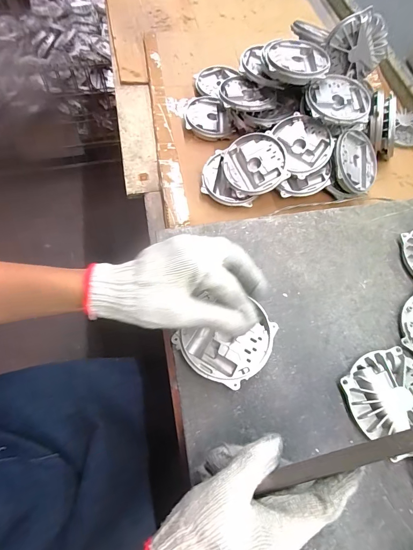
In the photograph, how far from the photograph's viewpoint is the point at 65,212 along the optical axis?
1.50 meters

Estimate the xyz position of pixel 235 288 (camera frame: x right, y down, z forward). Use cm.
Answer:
(2.8, 1.3, 30.1)

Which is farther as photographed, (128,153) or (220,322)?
(128,153)

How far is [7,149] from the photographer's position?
1330 millimetres

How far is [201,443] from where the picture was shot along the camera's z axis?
1.089ft

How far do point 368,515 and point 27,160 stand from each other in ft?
5.29

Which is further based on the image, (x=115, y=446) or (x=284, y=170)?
(x=284, y=170)

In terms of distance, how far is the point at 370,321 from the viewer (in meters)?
0.41

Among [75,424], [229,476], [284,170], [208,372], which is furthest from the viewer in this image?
[284,170]

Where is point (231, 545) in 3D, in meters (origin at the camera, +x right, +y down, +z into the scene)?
(0.019, 0.206, 0.236)

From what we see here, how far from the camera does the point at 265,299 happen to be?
0.41 metres

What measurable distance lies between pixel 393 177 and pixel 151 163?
1.584 ft

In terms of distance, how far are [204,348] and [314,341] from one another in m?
0.14

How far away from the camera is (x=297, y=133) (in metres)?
0.55

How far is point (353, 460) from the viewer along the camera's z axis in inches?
9.99

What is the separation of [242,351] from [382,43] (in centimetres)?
60.2

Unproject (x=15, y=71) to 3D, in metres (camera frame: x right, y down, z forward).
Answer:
(-0.729, -0.778, 1.187)

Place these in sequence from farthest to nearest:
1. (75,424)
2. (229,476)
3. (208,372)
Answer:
1. (75,424)
2. (208,372)
3. (229,476)

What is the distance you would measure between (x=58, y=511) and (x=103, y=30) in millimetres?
1609

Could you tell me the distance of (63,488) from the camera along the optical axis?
1.278 ft

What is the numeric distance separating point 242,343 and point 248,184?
0.961ft

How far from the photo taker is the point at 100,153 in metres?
1.42

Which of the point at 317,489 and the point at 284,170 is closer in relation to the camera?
the point at 317,489
